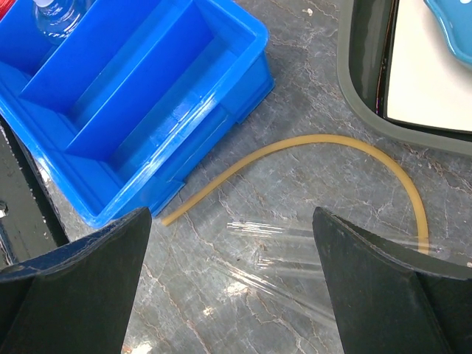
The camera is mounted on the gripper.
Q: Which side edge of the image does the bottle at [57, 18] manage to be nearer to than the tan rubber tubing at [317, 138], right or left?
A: left
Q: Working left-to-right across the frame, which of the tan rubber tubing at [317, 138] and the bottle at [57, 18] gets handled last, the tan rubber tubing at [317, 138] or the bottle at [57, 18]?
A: the tan rubber tubing
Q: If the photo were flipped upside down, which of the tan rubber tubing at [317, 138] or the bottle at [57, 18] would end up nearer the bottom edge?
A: the bottle
